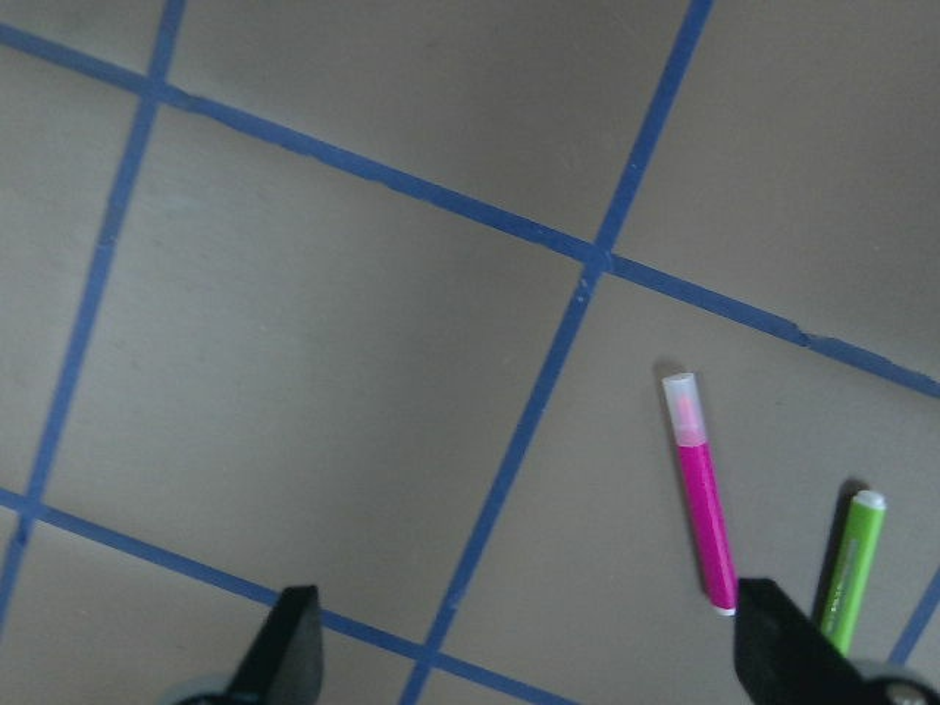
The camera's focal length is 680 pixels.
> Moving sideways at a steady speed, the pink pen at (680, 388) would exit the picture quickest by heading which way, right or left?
right
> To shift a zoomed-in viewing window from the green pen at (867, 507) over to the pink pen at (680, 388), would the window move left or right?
left
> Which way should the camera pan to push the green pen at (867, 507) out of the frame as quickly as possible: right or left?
left
